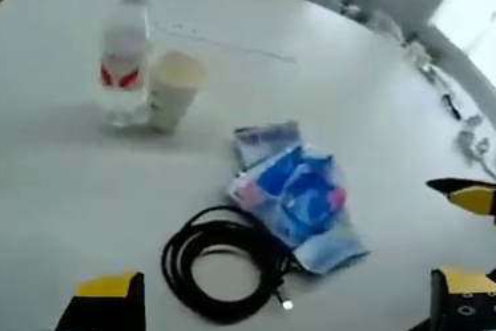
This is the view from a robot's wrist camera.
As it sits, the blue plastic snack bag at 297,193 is 5.3 centimeters tall.
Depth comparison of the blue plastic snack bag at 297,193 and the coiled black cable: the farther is the blue plastic snack bag.
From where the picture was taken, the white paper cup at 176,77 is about 29.8 centimeters away.
